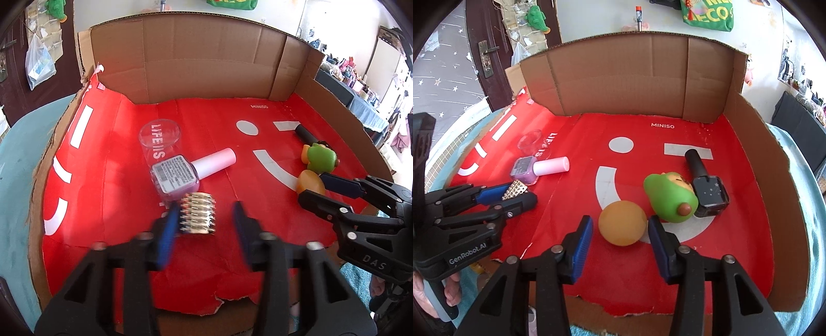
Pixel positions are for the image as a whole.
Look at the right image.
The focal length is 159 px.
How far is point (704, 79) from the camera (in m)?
0.166
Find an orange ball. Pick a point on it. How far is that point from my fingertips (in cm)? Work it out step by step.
Where the fingertips would meet: pixel (621, 223), depth ≈ 12.9 cm
Orange ball: pixel (622, 223), depth ≈ 11.0 cm
Forward = object depth - fingertip depth = 11.0 - 12.9 = -1.9 cm
Right of the fingertips ≈ 0.1 cm
Down from the fingertips ≈ -0.5 cm
Distance = sqrt(forward^2 + right^2 + down^2) = sqrt((-1.9)^2 + 0.1^2 + (-0.5)^2) = 2.0 cm
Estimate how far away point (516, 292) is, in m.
0.043
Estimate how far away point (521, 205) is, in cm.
12.8
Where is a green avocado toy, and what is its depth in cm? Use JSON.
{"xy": [670, 197], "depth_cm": 9.7}
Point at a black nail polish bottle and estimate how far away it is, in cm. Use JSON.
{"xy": [707, 187], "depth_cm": 12.7}
